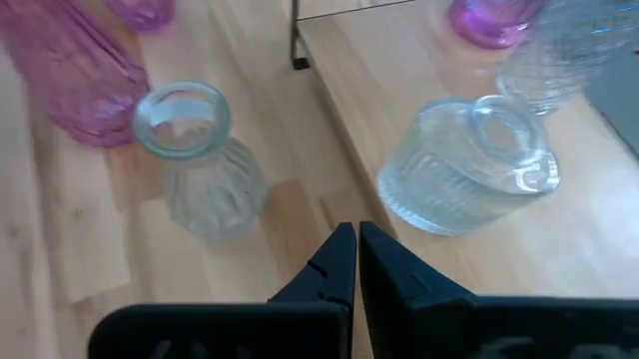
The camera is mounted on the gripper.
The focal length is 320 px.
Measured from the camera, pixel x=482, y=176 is 136 millimeters away.
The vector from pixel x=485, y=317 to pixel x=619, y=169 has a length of 277 millimeters.
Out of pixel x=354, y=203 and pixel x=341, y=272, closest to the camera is pixel x=341, y=272.
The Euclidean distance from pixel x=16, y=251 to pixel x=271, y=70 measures 219 millimeters.
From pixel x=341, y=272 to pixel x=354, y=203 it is 176 millimeters.
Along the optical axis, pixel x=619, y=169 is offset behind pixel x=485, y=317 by 197 millimeters.
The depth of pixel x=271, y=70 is 284 millimeters.
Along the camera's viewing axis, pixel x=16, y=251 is 201 millimeters out.
